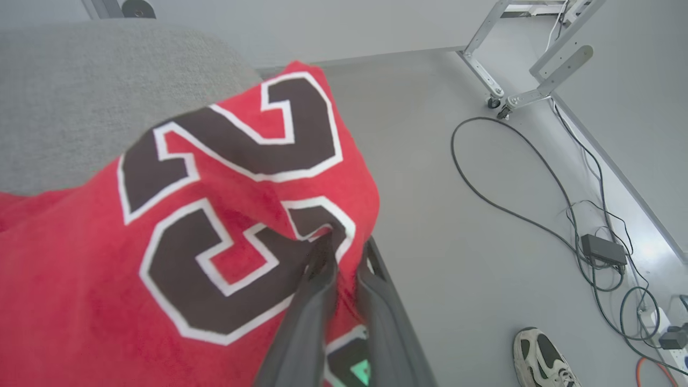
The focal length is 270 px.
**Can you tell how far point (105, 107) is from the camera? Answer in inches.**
7.6 in

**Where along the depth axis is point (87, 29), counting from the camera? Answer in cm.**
23.2 cm

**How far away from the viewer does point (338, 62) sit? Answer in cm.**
69.3 cm

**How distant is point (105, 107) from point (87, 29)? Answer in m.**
0.112 m

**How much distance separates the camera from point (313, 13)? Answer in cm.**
55.2 cm

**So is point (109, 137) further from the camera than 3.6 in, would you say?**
Yes

